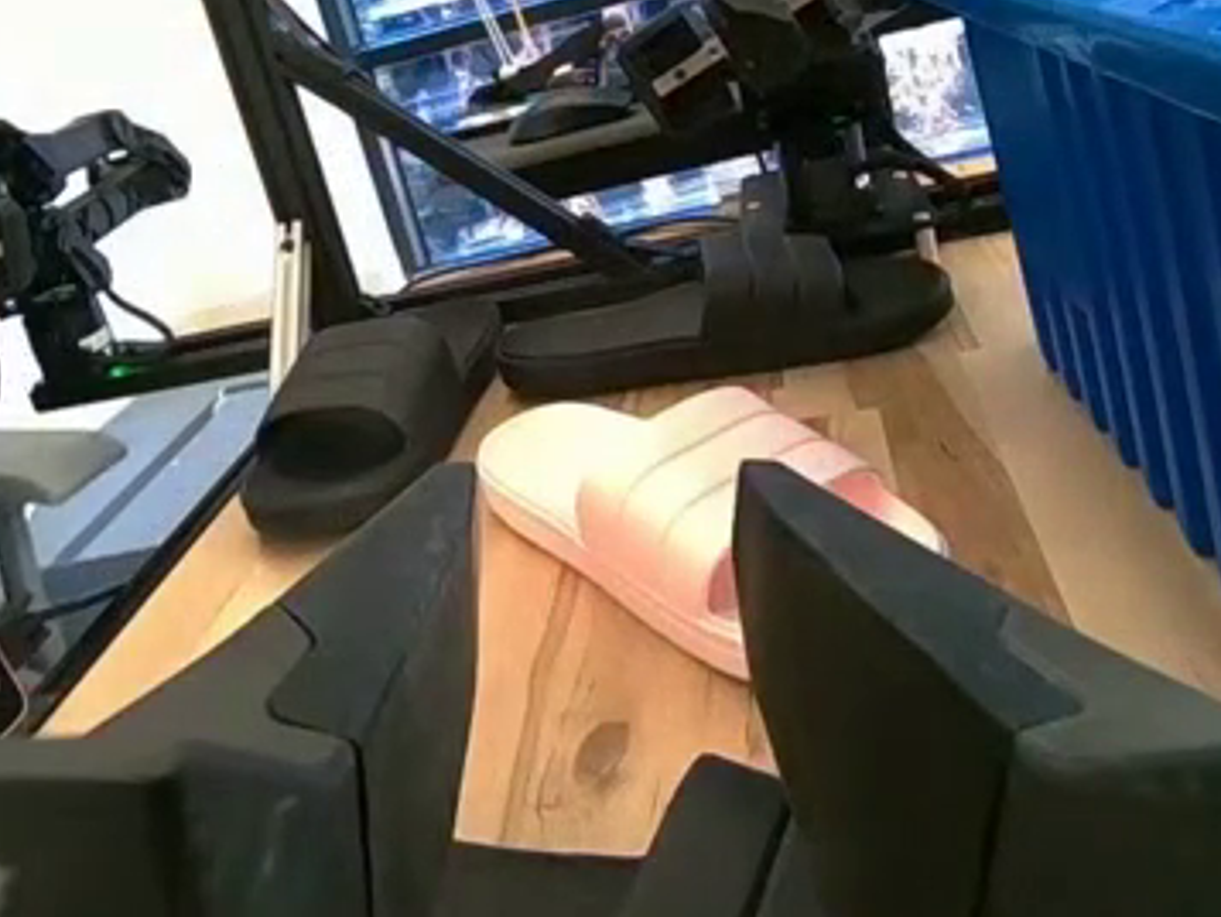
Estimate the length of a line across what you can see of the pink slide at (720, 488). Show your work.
Real span ≈ 9.6 cm
Opposite edges: (632, 613), (774, 412)
Apparent span = sqrt((774 - 632)^2 + (613 - 412)^2) = 246 px
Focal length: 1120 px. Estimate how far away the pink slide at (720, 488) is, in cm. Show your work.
Depth = focal length * real span / apparent span = 1120 * 9.6 / 246 = 43.7 cm
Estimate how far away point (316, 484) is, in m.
0.583
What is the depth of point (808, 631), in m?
0.085
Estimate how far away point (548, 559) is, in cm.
50.2
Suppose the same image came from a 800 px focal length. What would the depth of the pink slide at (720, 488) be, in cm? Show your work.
Depth = focal length * real span / apparent span = 800 * 9.6 / 246 = 31.2 cm
